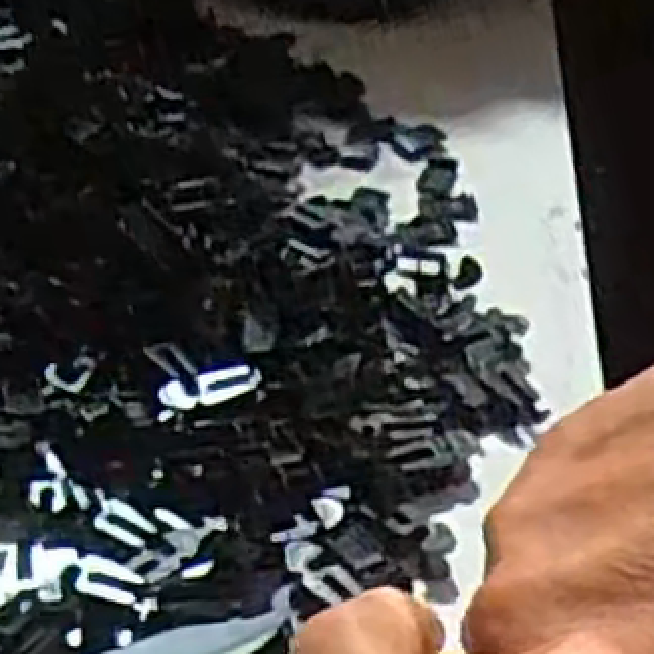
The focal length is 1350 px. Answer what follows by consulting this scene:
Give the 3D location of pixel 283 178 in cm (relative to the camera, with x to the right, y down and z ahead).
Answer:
(-1.6, -5.2, 48.4)

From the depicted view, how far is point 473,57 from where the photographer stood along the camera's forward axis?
62.6cm

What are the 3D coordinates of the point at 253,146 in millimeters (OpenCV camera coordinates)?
(-27, -65, 497)

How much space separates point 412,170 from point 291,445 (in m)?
0.178

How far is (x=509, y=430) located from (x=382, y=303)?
54mm

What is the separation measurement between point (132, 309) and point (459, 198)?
5.94 inches

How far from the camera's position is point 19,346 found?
1.239 feet

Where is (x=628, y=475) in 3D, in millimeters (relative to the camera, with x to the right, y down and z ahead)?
(50, 25, 227)

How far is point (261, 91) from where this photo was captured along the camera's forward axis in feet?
1.743

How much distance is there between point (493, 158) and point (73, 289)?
0.632 ft

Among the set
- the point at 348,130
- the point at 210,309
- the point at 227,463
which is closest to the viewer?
the point at 227,463

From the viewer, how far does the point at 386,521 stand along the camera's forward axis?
1.156 ft

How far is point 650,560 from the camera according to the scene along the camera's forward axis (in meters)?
0.215

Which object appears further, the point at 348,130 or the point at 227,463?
the point at 348,130

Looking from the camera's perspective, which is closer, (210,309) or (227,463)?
(227,463)

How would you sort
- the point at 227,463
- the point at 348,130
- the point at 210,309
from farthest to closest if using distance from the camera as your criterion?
the point at 348,130 → the point at 210,309 → the point at 227,463

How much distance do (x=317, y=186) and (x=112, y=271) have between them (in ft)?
0.394

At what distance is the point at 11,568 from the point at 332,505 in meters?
0.085

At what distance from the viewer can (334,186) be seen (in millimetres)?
494

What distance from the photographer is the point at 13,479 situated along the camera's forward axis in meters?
0.355

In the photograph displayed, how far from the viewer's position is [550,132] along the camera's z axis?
53.4cm

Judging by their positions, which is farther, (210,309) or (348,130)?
(348,130)

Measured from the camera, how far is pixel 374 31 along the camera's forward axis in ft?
1.976
